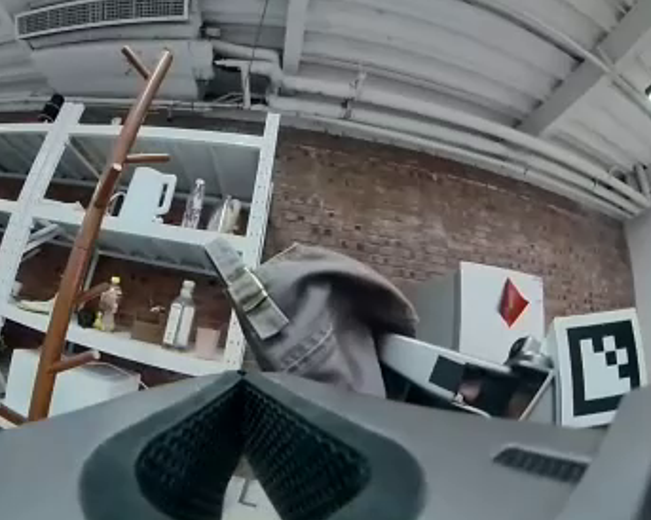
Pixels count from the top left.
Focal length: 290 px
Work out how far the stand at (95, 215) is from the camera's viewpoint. 0.368 m
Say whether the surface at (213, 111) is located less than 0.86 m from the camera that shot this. no
